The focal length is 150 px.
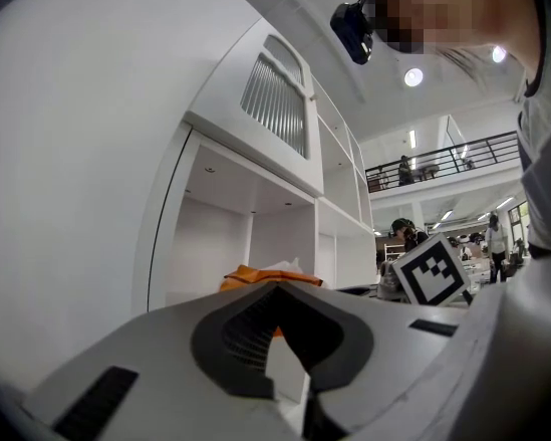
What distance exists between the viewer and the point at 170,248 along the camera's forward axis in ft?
0.396

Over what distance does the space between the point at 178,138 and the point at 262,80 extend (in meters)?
0.228

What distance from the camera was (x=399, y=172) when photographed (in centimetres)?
399.3

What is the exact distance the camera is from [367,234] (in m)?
0.789

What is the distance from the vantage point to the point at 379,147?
4.384 m

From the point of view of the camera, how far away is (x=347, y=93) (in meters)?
3.253

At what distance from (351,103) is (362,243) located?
478.5 cm

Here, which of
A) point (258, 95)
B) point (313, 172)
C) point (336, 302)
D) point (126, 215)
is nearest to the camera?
point (336, 302)

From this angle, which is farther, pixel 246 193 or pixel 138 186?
pixel 246 193

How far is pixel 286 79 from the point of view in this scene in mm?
302

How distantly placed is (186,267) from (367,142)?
6158 millimetres

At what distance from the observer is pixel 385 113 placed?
3.327m

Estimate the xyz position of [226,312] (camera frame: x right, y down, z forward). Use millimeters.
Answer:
(-23, 45, 66)

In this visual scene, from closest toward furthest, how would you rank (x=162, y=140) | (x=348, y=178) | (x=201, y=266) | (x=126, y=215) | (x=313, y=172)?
1. (x=126, y=215)
2. (x=162, y=140)
3. (x=313, y=172)
4. (x=201, y=266)
5. (x=348, y=178)

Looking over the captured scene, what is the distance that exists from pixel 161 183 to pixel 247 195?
0.615 feet

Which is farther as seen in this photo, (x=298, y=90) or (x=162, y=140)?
(x=298, y=90)

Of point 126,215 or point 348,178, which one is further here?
point 348,178

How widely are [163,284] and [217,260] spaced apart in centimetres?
28.0

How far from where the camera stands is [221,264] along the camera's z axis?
1.277ft

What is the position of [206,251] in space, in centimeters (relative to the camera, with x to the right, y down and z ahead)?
(-17.6, 8.2, 36.3)

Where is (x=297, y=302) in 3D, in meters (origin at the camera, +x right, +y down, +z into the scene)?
(0.014, 0.050, 0.087)

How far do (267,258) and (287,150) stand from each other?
0.874 ft

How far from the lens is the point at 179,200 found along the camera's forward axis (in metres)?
0.131
